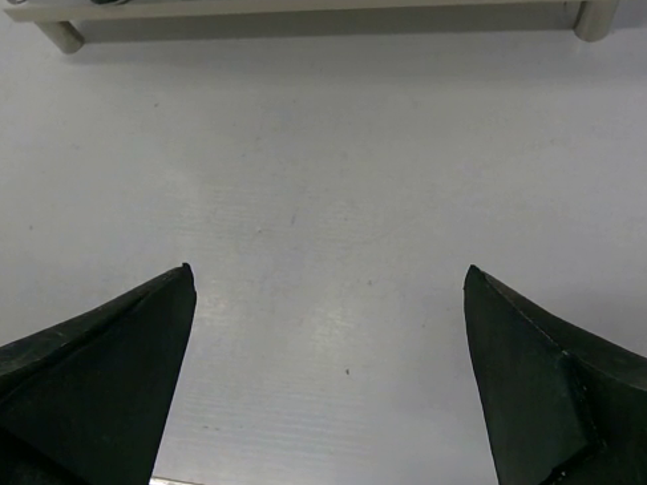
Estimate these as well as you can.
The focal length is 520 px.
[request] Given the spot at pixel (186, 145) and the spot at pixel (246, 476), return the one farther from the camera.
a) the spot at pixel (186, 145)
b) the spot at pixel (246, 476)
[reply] a
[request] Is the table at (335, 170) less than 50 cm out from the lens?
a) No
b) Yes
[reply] b
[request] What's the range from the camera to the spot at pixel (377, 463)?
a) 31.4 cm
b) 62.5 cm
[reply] a
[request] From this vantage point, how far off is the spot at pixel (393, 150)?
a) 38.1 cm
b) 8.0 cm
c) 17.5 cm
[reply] a
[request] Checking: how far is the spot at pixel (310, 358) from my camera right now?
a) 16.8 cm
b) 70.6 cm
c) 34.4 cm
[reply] c
